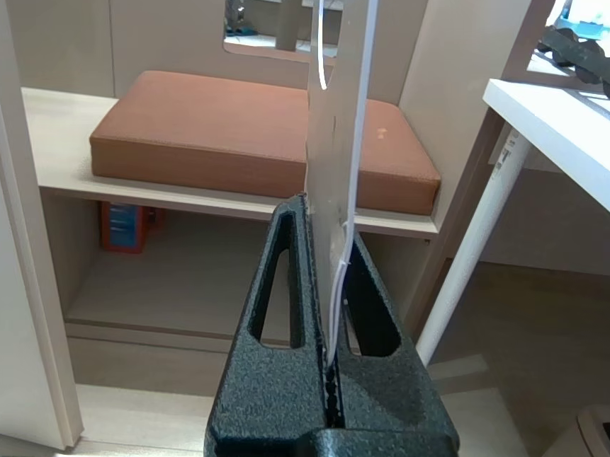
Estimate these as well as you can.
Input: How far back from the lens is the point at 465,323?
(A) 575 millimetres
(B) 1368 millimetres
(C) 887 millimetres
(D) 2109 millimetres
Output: (B) 1368 millimetres
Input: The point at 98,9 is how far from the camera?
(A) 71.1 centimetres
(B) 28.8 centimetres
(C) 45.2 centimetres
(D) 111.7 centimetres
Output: (D) 111.7 centimetres
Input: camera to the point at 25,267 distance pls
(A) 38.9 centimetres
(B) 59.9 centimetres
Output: (B) 59.9 centimetres
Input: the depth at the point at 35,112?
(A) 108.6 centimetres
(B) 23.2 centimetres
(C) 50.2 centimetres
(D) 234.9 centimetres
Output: (A) 108.6 centimetres
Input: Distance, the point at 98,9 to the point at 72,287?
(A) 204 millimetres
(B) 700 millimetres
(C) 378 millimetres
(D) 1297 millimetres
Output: (B) 700 millimetres
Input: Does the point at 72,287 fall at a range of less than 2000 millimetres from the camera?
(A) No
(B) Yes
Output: (B) Yes
